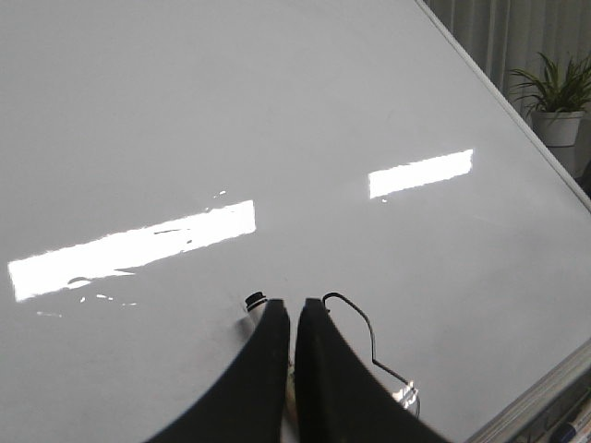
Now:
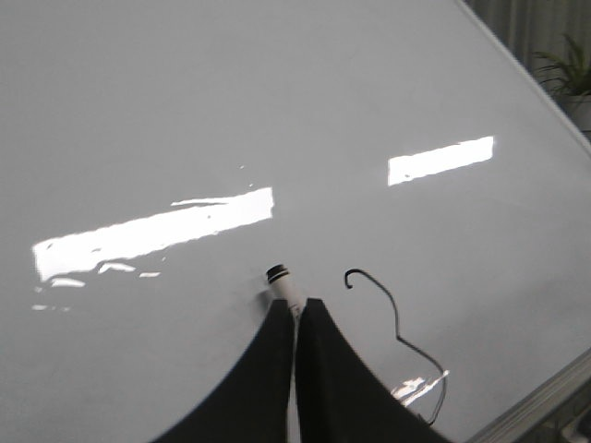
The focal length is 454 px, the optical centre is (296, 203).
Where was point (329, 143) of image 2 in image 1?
[309, 165]
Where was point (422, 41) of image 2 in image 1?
[402, 63]
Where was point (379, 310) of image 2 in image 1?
[355, 333]
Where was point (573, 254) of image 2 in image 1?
[544, 275]
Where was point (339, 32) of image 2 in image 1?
[321, 54]
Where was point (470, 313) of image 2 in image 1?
[444, 334]
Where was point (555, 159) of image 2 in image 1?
[527, 181]
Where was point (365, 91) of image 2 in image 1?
[345, 113]
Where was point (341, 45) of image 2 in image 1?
[323, 67]
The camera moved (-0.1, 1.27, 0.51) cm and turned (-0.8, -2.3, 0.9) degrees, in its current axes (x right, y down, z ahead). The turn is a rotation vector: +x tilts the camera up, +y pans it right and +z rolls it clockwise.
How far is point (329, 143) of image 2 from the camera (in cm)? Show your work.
Match in image 1: (309, 165)
Lens distortion: small
Corrected for the turn = (309, 165) rotated by (0.8, 2.3, -0.9) degrees = (327, 158)
Parallax in y = 158 - 143 = 15 px
Pixels from centre = 158 - 203 = -45 px
Depth = (focal length * move down - pixels from centre * move ahead) / parallax = (454 * 1.27 - (-45) * 0.51) / 15 = (576.58 - (-22.95)) / 15 = 599.53 / 15 = 40.0 cm
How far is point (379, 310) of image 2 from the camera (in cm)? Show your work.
Match in image 1: (355, 333)
Lens distortion: small
Corrected for the turn = (355, 333) rotated by (0.8, 2.3, -0.9) degrees = (375, 326)
Parallax in y = 326 - 310 = 16 px
Pixels from centre = 326 - 203 = 123 px
Depth = (focal length * move down - pixels from centre * move ahead) / parallax = (454 * 1.27 - 123 * 0.51) / 16 = (576.58 - 62.73) / 16 = 513.85 / 16 = 32.1 cm
